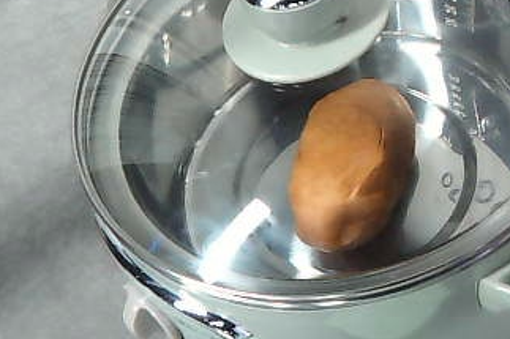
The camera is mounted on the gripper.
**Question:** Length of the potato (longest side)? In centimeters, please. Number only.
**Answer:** 8.9

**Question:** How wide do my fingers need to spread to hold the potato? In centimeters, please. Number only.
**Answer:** 5.6

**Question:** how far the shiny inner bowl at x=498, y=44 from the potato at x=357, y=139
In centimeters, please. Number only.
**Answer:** 8.9

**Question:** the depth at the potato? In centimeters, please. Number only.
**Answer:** 33.8

